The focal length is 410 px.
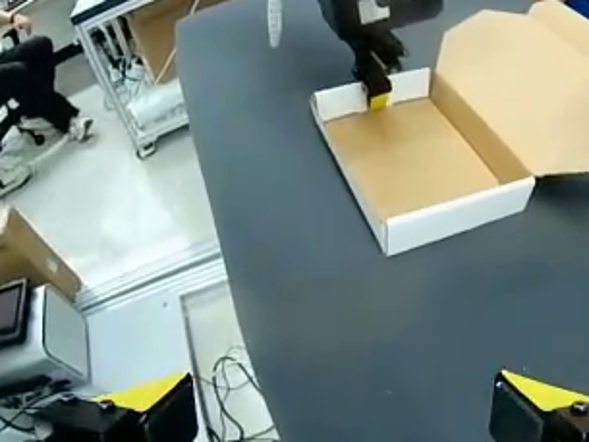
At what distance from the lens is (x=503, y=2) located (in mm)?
633

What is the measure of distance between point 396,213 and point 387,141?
9.8cm

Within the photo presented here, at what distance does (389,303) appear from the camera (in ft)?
0.976

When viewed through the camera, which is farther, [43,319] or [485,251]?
[43,319]

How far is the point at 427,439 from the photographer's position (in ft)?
0.751

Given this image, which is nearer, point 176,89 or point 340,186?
point 340,186

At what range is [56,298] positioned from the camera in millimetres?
1004

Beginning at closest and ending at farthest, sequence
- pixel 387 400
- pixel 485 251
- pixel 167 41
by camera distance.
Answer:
pixel 387 400 → pixel 485 251 → pixel 167 41

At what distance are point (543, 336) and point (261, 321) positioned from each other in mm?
217

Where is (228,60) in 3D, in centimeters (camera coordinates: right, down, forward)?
(-10.6, -24.6, 59.1)

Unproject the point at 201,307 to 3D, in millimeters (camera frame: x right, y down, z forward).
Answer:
(-280, 254, 1175)

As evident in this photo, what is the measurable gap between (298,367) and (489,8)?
0.698 m

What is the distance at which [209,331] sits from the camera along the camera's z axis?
1.124 metres

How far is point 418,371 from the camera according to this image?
260mm

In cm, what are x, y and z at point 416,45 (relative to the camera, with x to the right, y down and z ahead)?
(17.2, -26.2, 54.2)

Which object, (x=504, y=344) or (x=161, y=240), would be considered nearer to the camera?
(x=504, y=344)

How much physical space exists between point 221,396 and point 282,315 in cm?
81.1

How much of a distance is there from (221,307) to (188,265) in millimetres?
192

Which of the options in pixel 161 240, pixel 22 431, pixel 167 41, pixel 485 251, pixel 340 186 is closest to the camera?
pixel 485 251

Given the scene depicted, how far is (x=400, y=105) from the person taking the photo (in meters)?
0.451

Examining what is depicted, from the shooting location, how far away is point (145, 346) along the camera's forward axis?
1.055 m

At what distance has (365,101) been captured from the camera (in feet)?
1.447

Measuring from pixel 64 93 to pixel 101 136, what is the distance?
0.929 meters
